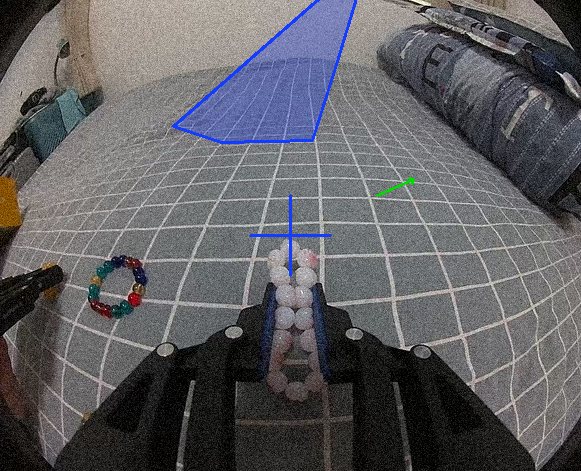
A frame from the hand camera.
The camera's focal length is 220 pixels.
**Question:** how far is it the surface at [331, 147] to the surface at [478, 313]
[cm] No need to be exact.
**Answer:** 28 cm

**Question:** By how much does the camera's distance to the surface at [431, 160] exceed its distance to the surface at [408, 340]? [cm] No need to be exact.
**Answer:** 18 cm

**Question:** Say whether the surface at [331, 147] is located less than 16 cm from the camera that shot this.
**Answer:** no

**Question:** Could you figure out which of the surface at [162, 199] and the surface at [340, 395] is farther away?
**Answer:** the surface at [162, 199]

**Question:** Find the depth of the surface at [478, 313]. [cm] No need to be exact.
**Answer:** 12 cm

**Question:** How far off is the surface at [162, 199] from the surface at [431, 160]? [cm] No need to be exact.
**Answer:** 38 cm

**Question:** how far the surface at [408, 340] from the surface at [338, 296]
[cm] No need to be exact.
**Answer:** 6 cm

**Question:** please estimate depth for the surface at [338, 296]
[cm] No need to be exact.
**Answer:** 14 cm

